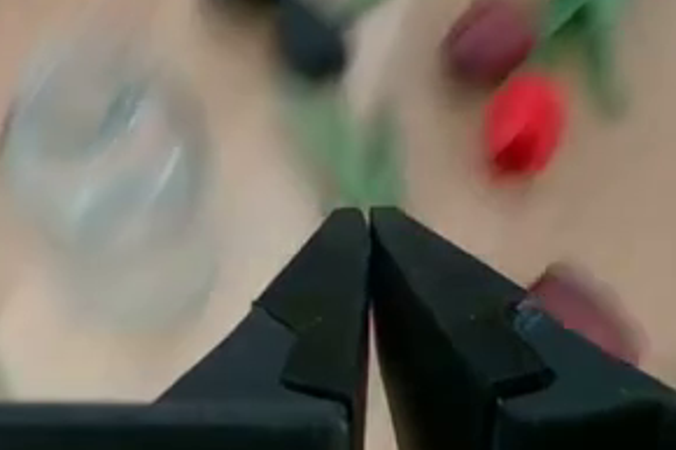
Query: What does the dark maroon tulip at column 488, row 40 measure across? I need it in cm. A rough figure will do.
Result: 5
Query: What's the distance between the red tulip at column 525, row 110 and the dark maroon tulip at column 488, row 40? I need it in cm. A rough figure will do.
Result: 4
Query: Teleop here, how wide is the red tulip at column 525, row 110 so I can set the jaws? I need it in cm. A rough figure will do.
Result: 3
